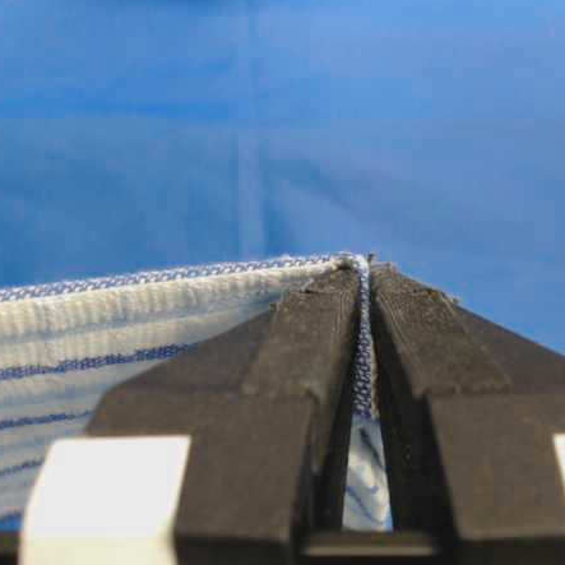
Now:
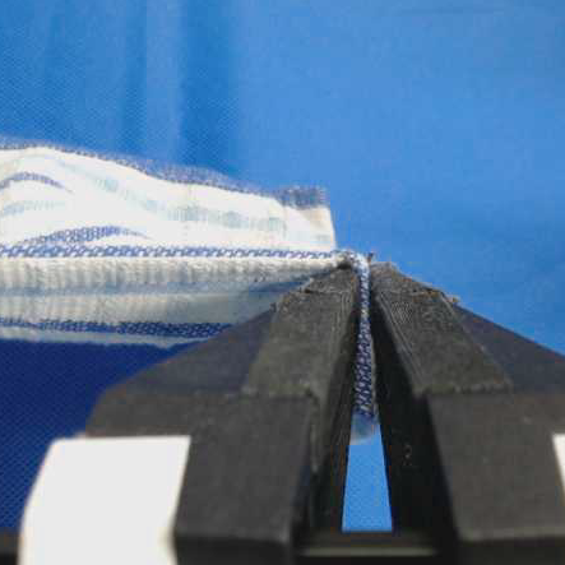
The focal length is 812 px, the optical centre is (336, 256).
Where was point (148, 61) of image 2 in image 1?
hidden
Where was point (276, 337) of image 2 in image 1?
on the gripper
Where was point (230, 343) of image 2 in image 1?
on the gripper
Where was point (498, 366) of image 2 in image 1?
on the gripper
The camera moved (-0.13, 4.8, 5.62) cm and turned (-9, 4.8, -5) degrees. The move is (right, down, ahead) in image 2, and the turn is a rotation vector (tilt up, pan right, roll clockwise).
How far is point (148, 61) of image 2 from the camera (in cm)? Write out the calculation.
Match in image 1: hidden, so can't triangulate
Estimated depth ≈ 27.3 cm
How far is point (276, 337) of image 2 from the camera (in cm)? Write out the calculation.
Match in image 1: it moves with the camera, so can't triangulate
Estimated depth ≈ 10.4 cm
